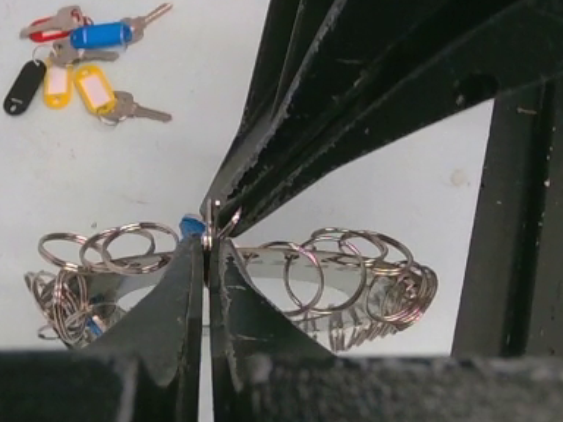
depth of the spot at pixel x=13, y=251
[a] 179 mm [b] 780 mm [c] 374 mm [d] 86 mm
[c] 374 mm
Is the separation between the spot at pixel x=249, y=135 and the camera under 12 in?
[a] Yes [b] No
[a] Yes
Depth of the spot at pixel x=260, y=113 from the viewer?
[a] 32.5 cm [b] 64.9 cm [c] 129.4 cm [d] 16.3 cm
[d] 16.3 cm
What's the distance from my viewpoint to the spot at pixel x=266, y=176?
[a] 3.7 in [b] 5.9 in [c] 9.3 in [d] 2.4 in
[b] 5.9 in
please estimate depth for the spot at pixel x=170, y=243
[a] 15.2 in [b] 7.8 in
[a] 15.2 in
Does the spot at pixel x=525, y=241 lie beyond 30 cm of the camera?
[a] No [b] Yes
[b] Yes
